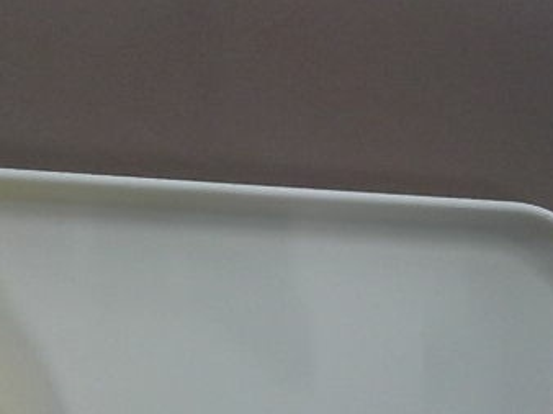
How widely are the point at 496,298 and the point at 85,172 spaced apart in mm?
131

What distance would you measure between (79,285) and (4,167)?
0.043 meters

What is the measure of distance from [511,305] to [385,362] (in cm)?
4.2

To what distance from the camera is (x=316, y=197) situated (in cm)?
22.7

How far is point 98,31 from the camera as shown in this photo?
23.9 cm

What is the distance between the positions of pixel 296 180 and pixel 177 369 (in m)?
0.067

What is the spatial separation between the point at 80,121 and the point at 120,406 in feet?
0.286

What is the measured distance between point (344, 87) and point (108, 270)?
0.300ft

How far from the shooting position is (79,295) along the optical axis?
0.233 m

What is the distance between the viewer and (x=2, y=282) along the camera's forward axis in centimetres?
23.3

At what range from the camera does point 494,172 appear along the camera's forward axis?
0.233 meters

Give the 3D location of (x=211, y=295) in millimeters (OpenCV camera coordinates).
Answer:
(-19, 27, 232)

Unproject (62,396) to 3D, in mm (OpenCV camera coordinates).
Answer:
(-64, 57, 231)

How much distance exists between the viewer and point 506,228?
0.227 meters

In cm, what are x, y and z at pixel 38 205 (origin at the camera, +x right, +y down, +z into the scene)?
(-7.2, 0.0, 23.4)

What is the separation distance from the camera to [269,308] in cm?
23.1

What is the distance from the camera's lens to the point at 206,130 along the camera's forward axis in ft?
0.775

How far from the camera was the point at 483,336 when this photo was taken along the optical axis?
22.8 cm
